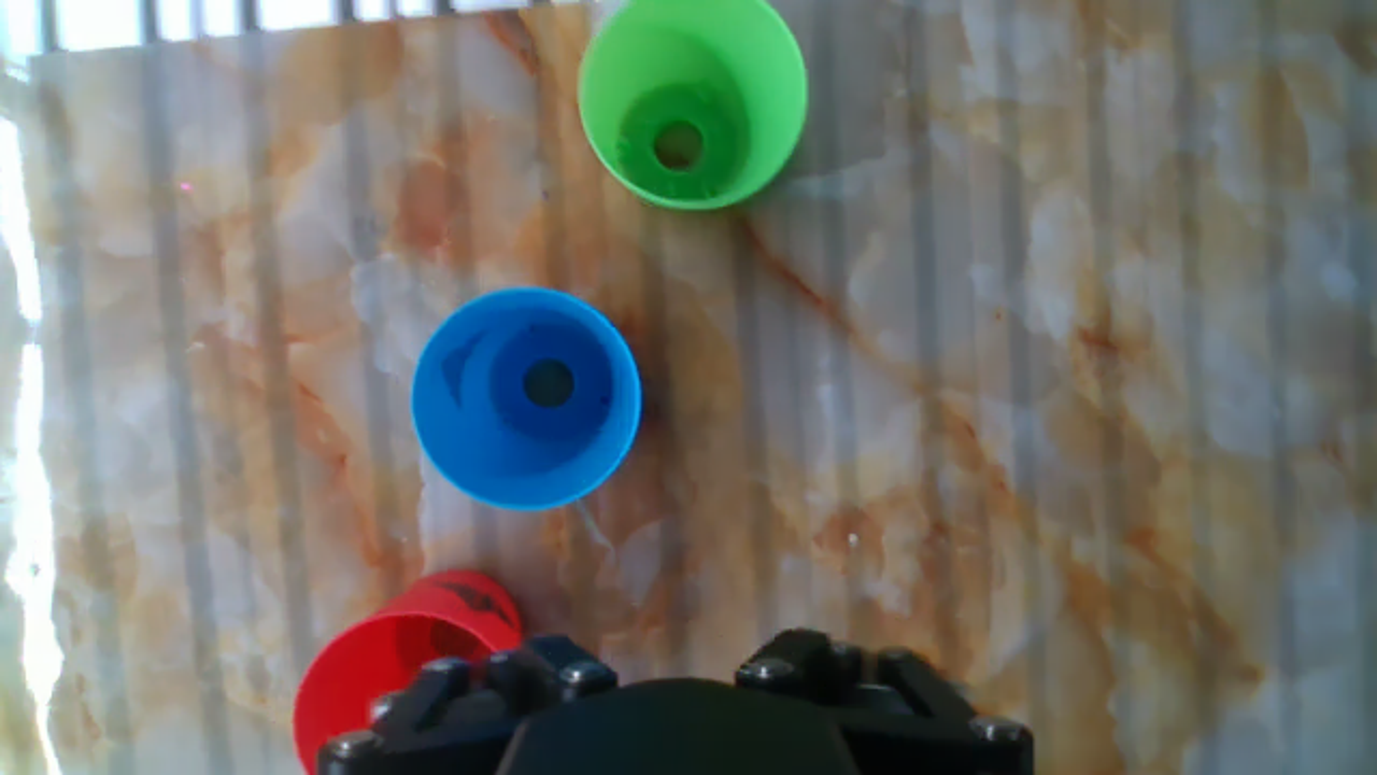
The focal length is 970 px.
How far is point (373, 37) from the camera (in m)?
0.40
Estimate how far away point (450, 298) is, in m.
0.41
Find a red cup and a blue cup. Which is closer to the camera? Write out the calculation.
Red cup: at (452, 616), depth ≈ 32.6 cm
Blue cup: at (528, 379), depth ≈ 41.1 cm
Depths: 32.6 < 41.1
Closer to the camera: red cup
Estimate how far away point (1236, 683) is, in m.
0.44
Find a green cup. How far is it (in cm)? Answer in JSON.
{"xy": [691, 76], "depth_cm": 39.5}
